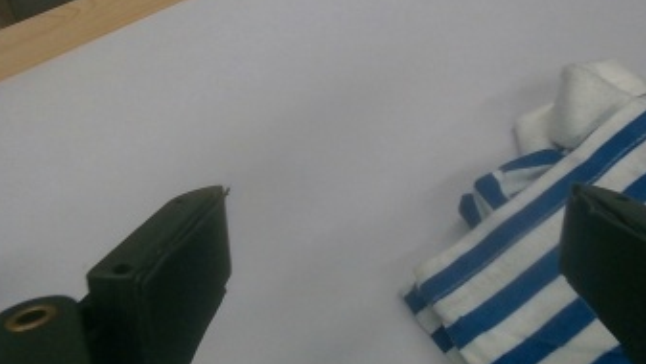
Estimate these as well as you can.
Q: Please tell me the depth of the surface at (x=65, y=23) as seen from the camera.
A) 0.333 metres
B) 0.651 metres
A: A)
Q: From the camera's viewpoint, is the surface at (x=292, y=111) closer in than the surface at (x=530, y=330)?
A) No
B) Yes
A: A)
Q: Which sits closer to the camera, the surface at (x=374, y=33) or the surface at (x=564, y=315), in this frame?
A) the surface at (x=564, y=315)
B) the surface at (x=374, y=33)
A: A)
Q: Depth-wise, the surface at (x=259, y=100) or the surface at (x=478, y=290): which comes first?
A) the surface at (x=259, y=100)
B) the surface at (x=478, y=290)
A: B)
